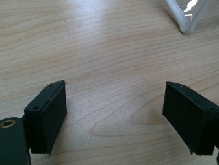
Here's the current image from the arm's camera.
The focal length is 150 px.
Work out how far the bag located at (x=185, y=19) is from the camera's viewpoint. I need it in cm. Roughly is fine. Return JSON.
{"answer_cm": 16}

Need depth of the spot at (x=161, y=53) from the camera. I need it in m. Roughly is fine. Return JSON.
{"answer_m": 0.14}

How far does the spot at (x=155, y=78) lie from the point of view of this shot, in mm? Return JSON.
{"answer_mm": 128}

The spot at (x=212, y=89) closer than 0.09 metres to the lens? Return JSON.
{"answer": false}

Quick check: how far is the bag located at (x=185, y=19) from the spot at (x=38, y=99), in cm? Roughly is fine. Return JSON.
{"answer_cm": 17}

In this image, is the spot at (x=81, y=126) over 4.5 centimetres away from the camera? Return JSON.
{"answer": true}

